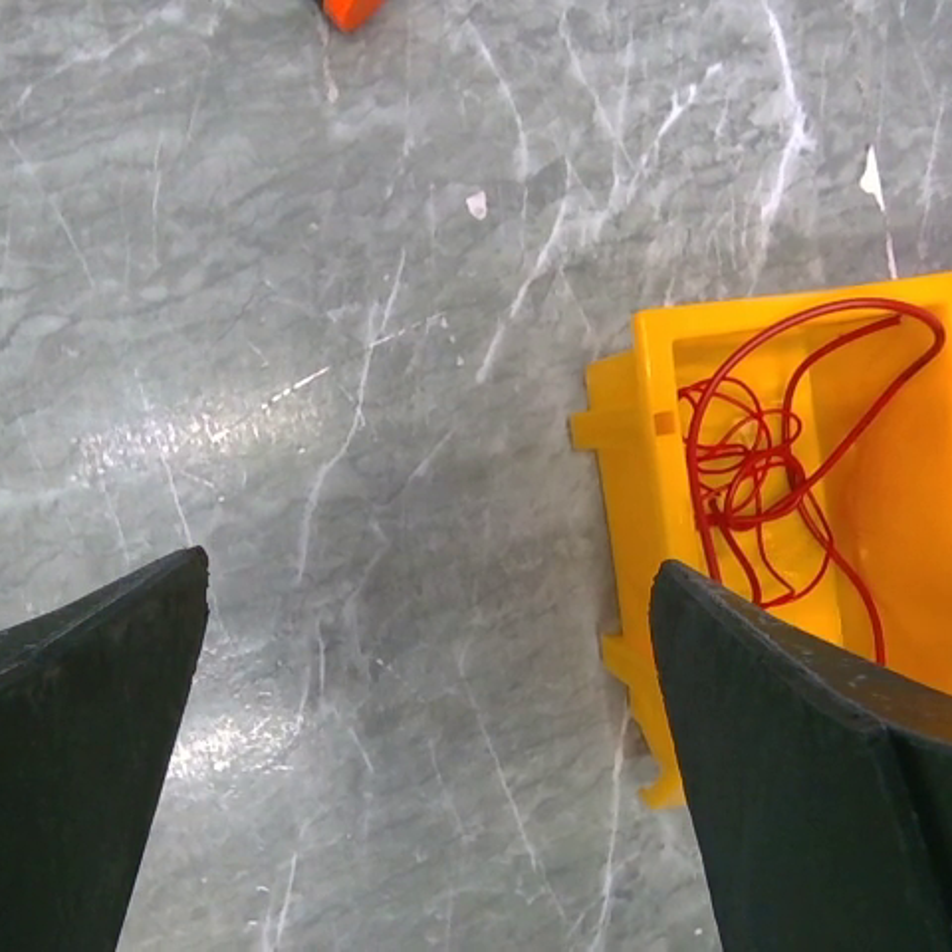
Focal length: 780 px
how much to nudge the hand left or right for the yellow bin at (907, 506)

171 millimeters right

Teleop check — nudging the hand 200 millimeters forward, would it still be short of the yellow bin? Answer yes or no.

no

